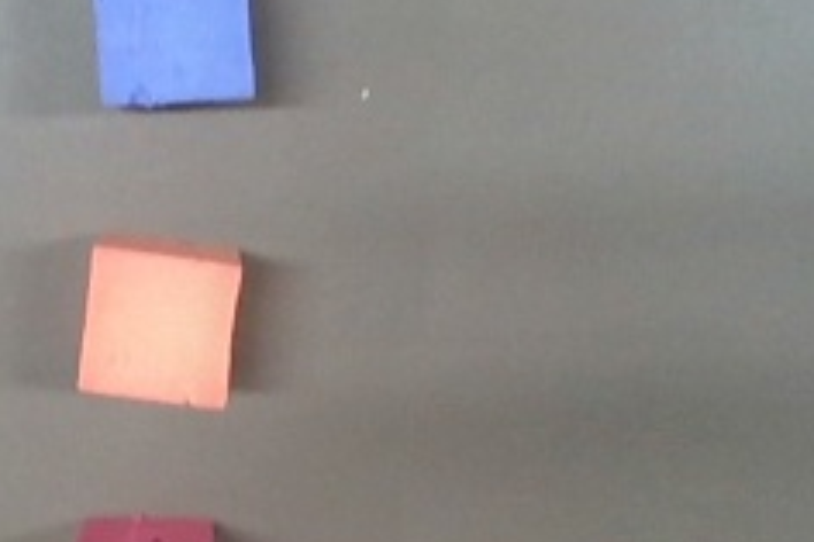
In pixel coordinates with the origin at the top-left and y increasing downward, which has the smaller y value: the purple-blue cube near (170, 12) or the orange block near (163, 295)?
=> the purple-blue cube
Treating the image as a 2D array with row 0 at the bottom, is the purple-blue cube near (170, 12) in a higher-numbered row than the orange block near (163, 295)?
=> yes
